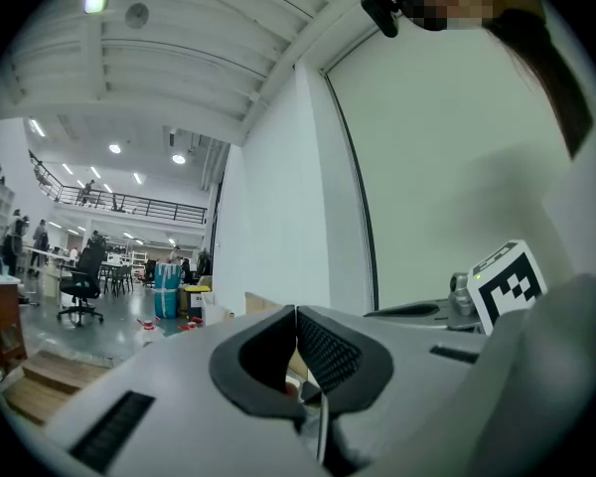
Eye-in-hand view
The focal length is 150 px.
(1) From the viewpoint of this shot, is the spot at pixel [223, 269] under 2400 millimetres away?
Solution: yes
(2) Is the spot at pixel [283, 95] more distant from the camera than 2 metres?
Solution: no
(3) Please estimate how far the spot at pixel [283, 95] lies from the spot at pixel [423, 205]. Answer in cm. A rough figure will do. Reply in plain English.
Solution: The spot at pixel [423, 205] lies at a distance from the spot at pixel [283, 95] of about 140 centimetres.
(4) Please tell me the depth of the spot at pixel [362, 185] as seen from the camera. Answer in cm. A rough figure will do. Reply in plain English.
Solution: The camera sees the spot at pixel [362, 185] at a depth of 59 centimetres.
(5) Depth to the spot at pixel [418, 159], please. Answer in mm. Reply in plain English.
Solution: The spot at pixel [418, 159] is at a depth of 409 millimetres.
